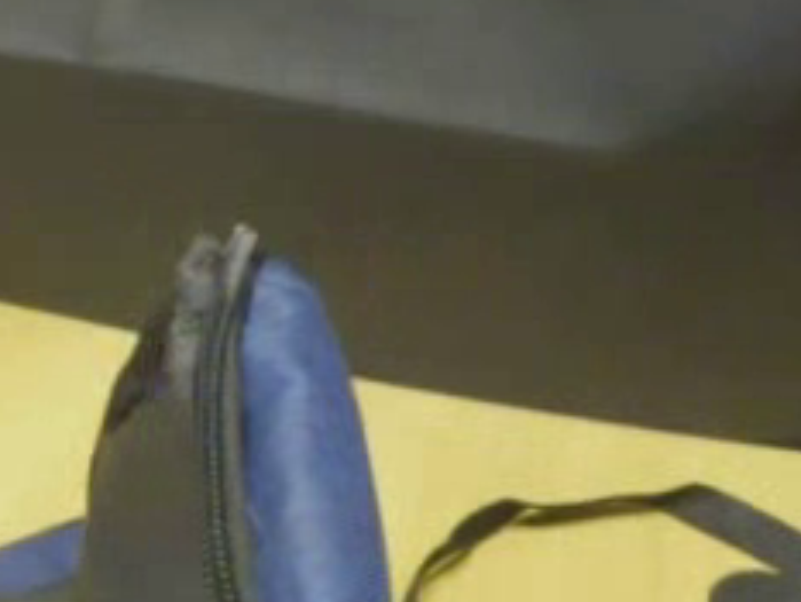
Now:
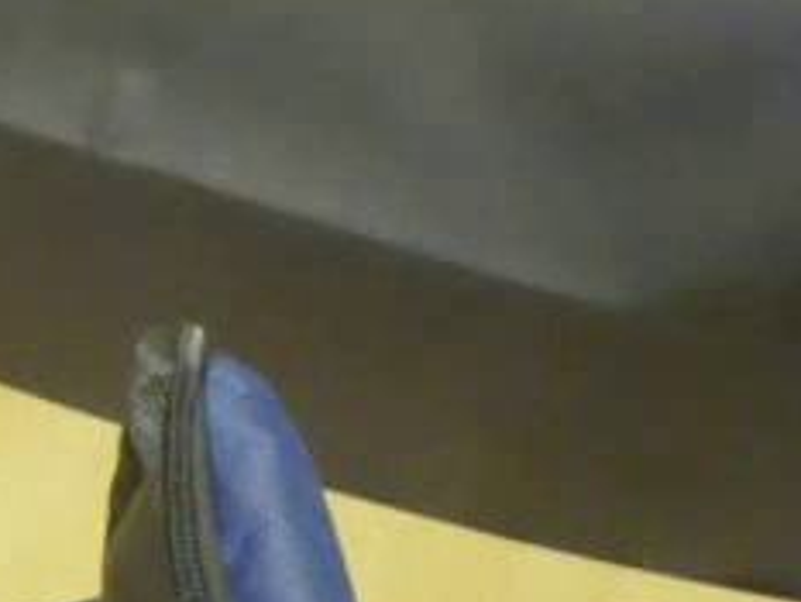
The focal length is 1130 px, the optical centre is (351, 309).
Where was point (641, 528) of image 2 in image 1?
[677, 387]
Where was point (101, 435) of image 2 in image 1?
[112, 347]
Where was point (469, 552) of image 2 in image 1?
[499, 427]
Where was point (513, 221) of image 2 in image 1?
[503, 83]
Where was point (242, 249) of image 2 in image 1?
[243, 143]
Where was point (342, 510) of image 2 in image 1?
[367, 410]
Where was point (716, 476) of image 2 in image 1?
[756, 330]
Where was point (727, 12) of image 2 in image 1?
out of view
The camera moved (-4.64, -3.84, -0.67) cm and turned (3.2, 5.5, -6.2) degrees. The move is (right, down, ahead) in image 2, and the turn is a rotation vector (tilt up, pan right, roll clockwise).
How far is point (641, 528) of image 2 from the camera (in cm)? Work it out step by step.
Same point in image 1: (677, 387)
Lens distortion: too large to triangulate
Depth ~ 61.4 cm
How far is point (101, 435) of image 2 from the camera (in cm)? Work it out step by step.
Same point in image 1: (112, 347)
Lens distortion: too large to triangulate
Depth ~ 64.5 cm
